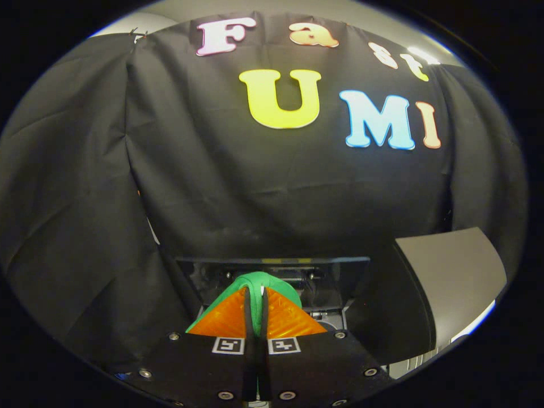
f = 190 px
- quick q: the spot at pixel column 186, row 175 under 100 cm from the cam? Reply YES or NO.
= YES
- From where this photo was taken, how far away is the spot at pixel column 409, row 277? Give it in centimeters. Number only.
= 24.8
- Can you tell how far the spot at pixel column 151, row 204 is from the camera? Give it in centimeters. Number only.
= 61.2
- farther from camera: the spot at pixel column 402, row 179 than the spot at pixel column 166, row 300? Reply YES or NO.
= YES
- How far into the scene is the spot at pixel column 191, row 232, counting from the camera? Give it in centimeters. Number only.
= 73.0
